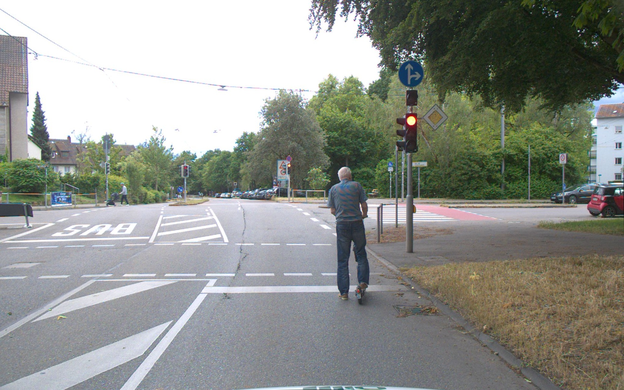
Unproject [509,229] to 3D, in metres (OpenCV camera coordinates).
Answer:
(6.34, 1.19, 17.27)

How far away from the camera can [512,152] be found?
42666 mm

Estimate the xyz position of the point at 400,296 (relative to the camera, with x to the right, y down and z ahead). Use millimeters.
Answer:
(1225, 1464, 7711)

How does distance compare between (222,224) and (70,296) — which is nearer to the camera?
(70,296)

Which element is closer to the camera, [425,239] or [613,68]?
[425,239]

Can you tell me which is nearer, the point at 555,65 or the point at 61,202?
the point at 555,65

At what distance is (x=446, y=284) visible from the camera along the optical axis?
23.6ft

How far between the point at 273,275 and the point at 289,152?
41974 mm

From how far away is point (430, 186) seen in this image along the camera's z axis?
43.8m

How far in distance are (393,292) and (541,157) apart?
3949 centimetres

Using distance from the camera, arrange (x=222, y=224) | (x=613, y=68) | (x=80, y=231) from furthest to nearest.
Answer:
(x=222, y=224), (x=80, y=231), (x=613, y=68)

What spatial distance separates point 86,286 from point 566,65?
40.3 ft

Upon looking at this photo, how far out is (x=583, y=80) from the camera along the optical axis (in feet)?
53.9

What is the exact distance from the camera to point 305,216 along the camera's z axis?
2430cm

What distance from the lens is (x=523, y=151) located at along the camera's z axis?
43.3 m

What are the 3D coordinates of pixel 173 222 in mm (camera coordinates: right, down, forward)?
(-5804, 1177, 21203)

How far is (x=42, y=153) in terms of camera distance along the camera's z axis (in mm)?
72361

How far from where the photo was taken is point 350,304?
7271 mm

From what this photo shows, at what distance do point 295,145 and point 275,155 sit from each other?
7.01 metres

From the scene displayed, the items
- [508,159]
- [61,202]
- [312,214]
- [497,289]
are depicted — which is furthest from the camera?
[508,159]

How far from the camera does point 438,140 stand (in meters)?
43.3

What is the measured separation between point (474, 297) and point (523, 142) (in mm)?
40052

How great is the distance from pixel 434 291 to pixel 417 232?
9998mm
